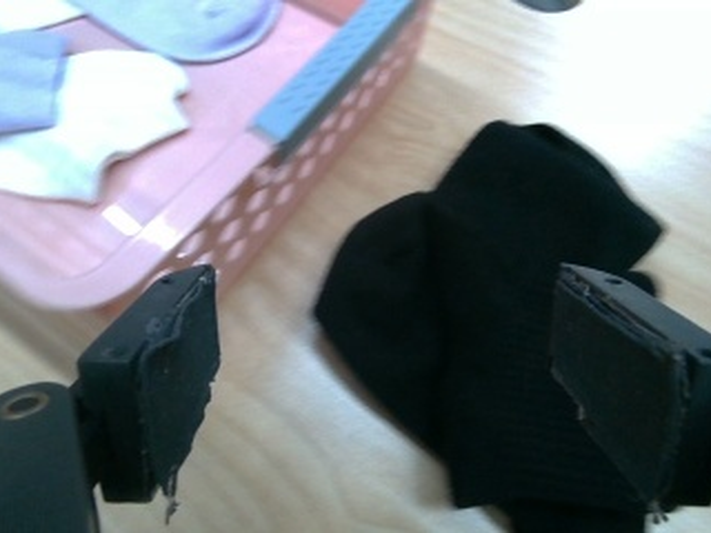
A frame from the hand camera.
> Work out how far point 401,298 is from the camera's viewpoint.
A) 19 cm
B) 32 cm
A)
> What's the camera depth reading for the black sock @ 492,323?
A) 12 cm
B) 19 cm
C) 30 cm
B)
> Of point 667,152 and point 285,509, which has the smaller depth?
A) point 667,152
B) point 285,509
B)
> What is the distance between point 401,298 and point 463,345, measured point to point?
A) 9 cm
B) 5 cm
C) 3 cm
C)
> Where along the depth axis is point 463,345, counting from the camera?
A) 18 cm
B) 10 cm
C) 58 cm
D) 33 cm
A)
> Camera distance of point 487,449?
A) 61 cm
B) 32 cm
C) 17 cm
C)
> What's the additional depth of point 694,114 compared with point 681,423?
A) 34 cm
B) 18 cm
B)
